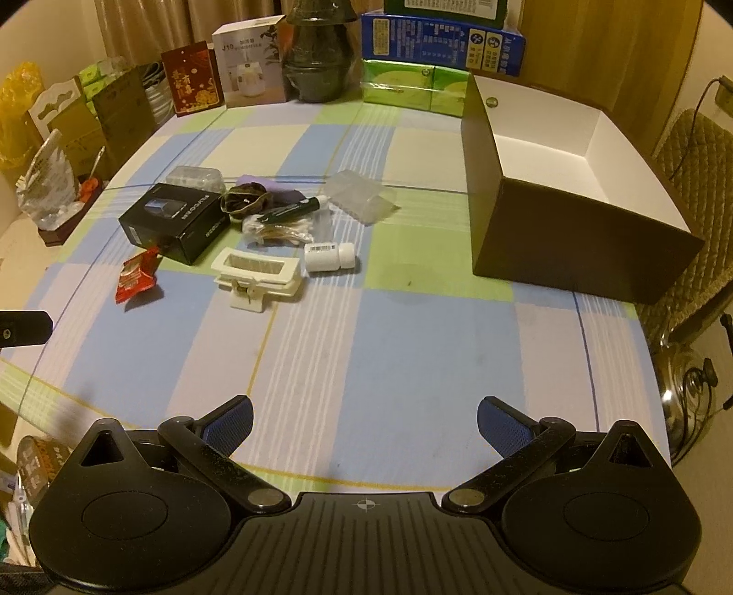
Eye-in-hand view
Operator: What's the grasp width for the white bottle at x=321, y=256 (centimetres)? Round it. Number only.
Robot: 3
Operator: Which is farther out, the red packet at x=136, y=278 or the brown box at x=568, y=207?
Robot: red packet
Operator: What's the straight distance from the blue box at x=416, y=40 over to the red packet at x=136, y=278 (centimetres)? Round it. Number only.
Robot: 56
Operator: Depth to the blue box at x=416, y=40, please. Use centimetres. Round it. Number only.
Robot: 44
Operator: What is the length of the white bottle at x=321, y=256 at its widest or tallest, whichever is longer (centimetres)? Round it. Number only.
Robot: 5
